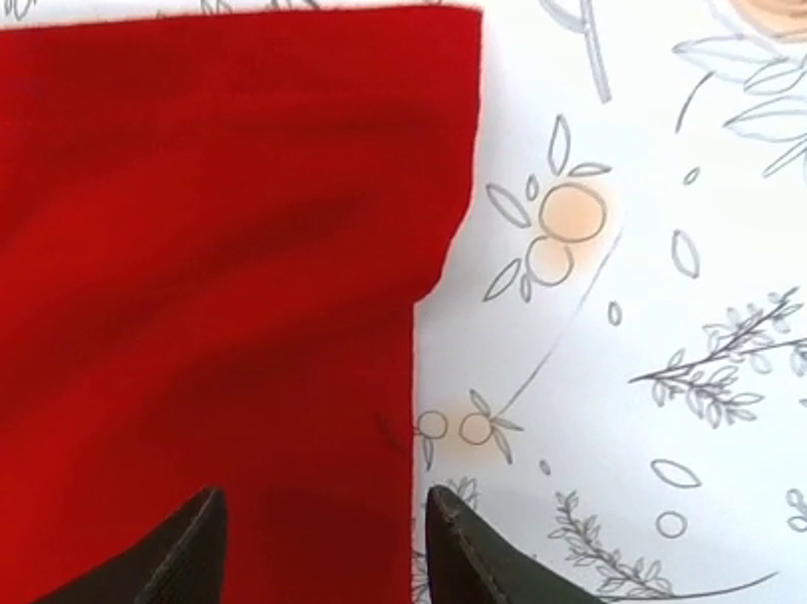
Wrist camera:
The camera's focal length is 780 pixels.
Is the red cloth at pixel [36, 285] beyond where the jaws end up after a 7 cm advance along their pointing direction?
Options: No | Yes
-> No
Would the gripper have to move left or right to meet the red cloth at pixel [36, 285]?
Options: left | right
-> left
